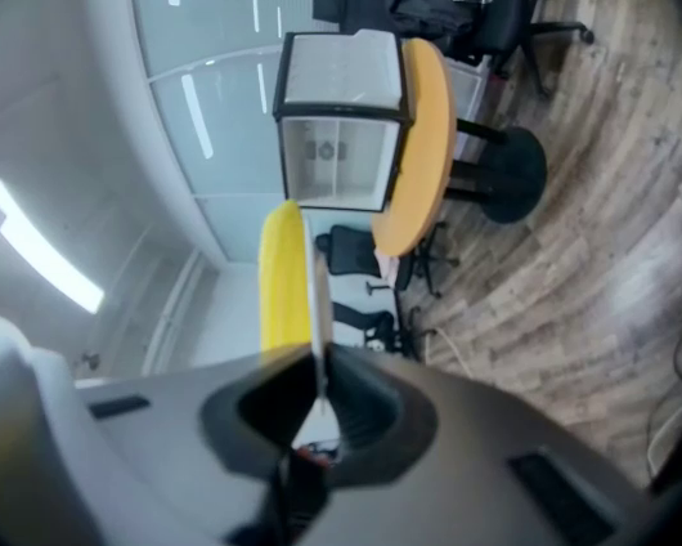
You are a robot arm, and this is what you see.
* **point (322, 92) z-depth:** 46 cm
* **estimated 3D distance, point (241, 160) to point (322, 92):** 110 cm
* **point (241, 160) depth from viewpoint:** 124 cm
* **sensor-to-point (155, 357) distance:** 142 cm
